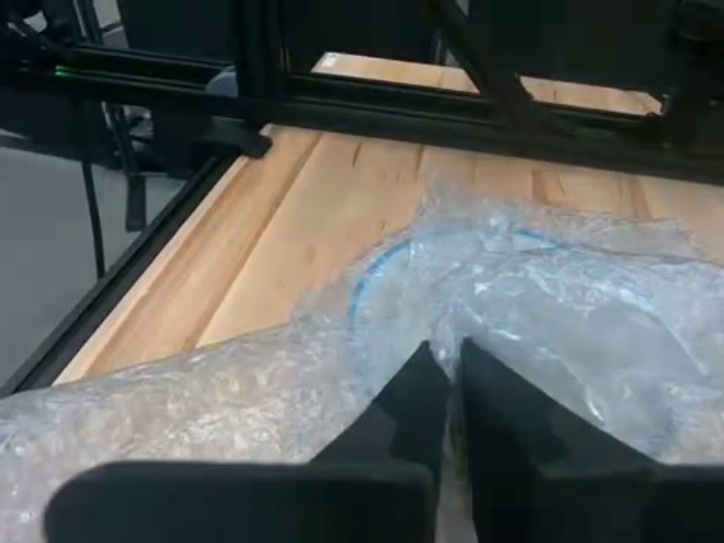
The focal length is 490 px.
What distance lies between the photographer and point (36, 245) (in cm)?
148.4

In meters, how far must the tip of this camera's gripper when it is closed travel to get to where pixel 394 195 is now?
0.250

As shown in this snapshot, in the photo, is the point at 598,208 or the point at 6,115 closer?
the point at 598,208

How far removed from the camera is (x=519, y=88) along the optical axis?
0.383 m

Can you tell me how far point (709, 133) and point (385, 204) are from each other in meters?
0.261

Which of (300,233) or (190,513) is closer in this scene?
(190,513)

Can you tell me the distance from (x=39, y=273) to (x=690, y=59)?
1.545 metres

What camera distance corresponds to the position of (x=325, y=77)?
43.5 centimetres

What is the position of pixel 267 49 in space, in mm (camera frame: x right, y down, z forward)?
(-74, -177, 396)

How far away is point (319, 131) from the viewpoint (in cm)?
41.6

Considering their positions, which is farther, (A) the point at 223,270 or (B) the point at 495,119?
(B) the point at 495,119

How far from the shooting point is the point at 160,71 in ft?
1.472

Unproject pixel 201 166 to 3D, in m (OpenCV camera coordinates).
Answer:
(-0.123, -0.080, 0.386)

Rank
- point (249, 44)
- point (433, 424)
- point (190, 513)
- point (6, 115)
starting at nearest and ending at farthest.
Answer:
point (190, 513), point (433, 424), point (249, 44), point (6, 115)

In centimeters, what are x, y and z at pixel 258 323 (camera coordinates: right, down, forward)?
(-5.3, 2.7, 25.9)

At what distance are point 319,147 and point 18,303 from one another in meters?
1.263

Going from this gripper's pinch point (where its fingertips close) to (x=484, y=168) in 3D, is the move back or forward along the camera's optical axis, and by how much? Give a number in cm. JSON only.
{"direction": "forward", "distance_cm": 26.8}

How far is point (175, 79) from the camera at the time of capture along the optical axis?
44.4 centimetres

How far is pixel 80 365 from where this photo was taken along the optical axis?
9.48 inches

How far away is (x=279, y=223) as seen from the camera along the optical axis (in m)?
0.323

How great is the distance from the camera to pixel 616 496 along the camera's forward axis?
1.53 inches

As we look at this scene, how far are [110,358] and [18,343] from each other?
47.56 inches

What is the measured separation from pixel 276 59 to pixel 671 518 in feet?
1.396

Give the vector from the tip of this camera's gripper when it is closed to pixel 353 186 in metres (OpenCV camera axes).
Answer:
(-0.024, -0.081, 0.247)

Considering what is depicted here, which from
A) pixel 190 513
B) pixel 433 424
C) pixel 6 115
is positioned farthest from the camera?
pixel 6 115

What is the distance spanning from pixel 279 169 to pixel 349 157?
0.055 metres

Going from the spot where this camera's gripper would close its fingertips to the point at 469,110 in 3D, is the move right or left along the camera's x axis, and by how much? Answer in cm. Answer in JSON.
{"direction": "right", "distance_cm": 7.3}
